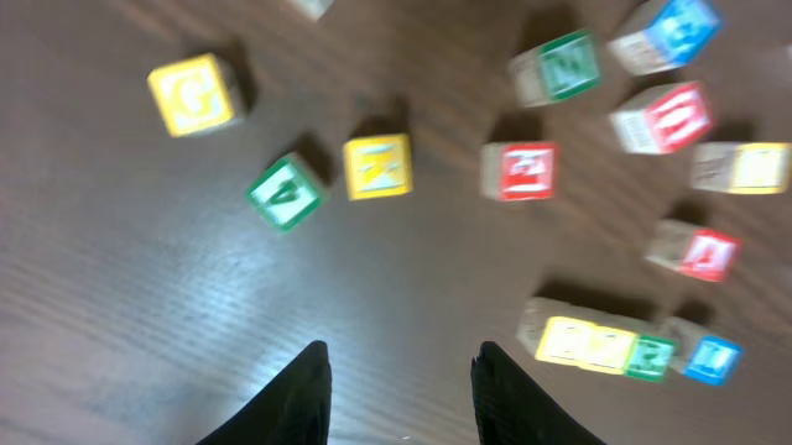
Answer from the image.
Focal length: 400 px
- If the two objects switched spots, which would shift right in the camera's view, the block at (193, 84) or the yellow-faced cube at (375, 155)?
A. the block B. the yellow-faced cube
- A
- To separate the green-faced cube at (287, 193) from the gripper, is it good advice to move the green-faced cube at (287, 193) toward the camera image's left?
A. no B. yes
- B
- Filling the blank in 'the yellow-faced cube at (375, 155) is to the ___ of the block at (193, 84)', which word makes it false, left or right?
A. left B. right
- A
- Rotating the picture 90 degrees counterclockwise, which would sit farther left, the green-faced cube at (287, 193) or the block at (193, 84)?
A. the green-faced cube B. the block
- B
